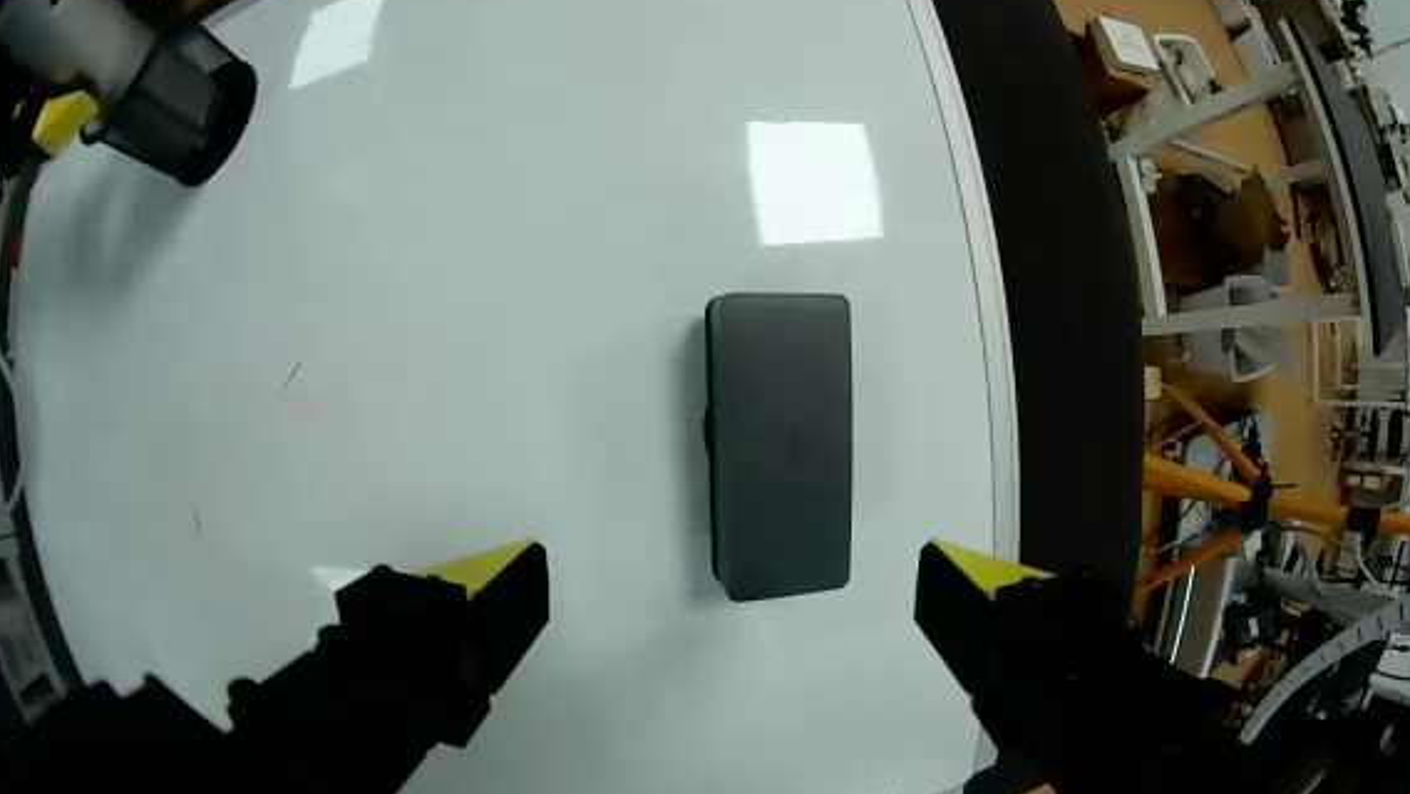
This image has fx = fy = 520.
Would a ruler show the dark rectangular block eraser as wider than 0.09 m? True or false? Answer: false
